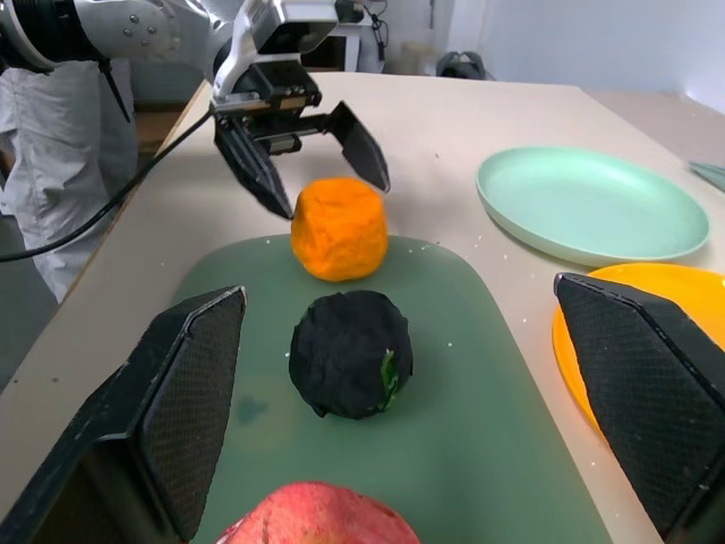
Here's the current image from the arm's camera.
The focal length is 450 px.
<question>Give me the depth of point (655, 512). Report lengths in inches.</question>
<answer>2.7in</answer>
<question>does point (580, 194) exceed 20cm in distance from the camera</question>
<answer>yes</answer>
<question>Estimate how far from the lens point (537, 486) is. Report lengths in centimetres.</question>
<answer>20.4cm</answer>
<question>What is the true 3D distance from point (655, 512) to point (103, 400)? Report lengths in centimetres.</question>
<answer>8.4cm</answer>
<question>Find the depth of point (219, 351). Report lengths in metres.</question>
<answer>0.082m</answer>
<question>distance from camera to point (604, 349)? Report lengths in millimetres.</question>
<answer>83mm</answer>
